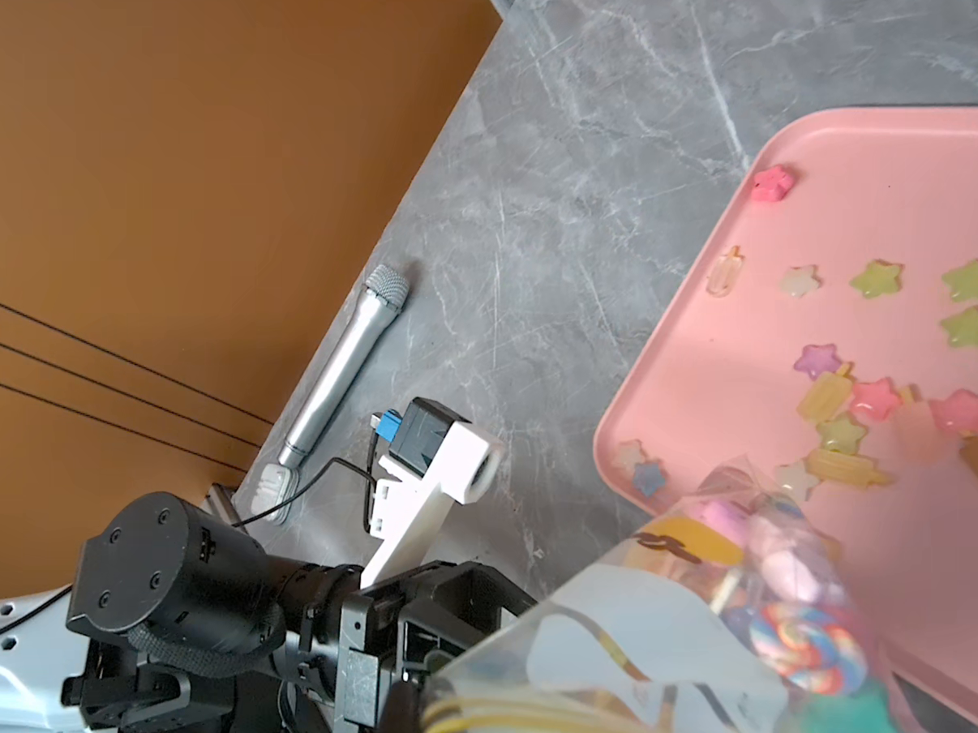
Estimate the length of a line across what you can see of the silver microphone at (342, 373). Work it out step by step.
Actual span: about 22.8 cm
Edges: (294, 468), (395, 272)
Span in the image = sqrt((395 - 294)^2 + (468 - 272)^2) = 220 px
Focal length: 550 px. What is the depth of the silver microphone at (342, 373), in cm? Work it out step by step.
Depth = focal length * actual span / span in the image = 550 * 22.8 / 220 = 57.0 cm
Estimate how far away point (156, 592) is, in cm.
22.3
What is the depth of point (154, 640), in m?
0.23
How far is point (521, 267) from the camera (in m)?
0.50
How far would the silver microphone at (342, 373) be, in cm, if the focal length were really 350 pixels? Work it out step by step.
Depth = focal length * actual span / span in the image = 350 * 22.8 / 220 = 36.3 cm
